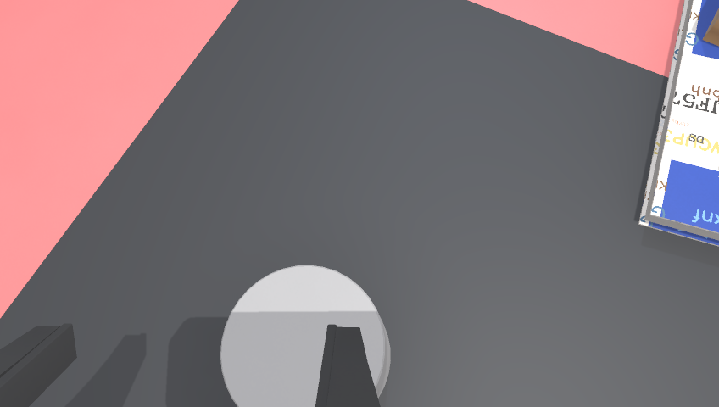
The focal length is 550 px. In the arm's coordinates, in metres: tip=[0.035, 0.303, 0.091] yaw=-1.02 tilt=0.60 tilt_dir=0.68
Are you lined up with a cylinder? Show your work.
Cylinder: at (293, 336)
Where the gripper would land if lowered vertically: (259, 357)
Gap right in the picture ≈ 0.011 m
Gap up in the picture ≈ 0.006 m
Picture right, in the arm's axes = (cos(yaw), sin(yaw)) = (cos(-1.02), sin(-1.02)) = (0.523, -0.852)
Picture up, in the arm's axes = (-sin(yaw), cos(yaw)) = (0.852, 0.523)
Move = gap right × picture right + gap up × picture up = 0.011 × (0.523, -0.852) + 0.006 × (0.852, 0.523) = (0.011, -0.006) m
Goal = tip + move = (0.035, 0.303) + (0.011, -0.006) = (0.046, 0.297) m
Distance to move = √(0.011² + (-0.006)²) = 0.013 m
Lined up (within 0.02 m)? 0.013 < 0.02, so yes
